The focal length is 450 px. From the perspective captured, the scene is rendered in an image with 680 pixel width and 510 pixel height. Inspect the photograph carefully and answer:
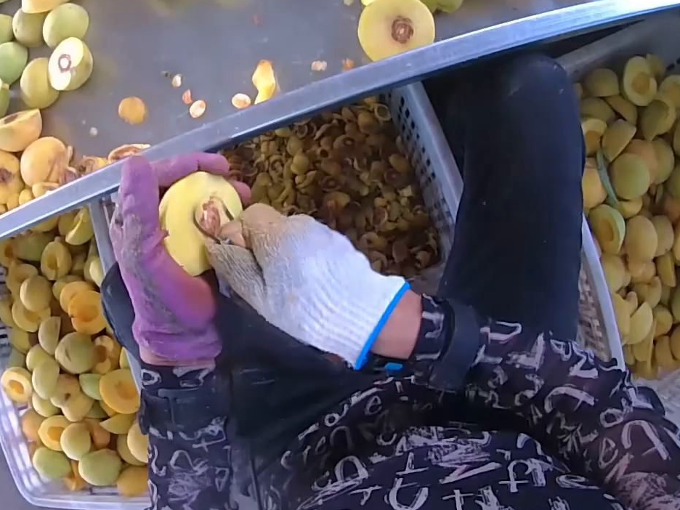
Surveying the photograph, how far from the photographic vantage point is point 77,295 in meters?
0.585

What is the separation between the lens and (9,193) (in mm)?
392

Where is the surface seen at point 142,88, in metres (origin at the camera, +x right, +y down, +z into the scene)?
(-0.193, -0.167, 0.391)

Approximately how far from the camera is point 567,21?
30.0cm

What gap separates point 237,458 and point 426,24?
0.389 m

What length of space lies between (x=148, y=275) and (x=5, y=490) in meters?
1.146

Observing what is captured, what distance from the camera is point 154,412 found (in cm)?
28.5

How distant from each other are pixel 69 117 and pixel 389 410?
0.438 m

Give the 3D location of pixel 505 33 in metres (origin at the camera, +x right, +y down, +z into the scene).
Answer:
(0.141, -0.167, 0.306)

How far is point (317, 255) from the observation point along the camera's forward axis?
26.8cm

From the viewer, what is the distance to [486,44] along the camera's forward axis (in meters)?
0.311

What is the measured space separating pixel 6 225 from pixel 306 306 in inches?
13.18

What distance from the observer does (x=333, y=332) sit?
0.260 m

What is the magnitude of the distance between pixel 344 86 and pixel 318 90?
0.021 metres

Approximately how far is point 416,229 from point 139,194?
1.722ft

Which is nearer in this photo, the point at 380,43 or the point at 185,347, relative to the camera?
the point at 185,347

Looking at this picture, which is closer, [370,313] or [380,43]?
[370,313]

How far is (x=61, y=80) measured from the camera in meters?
0.372

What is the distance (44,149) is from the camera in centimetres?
37.4

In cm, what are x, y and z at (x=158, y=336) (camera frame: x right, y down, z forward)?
(-11.6, 5.5, 27.0)
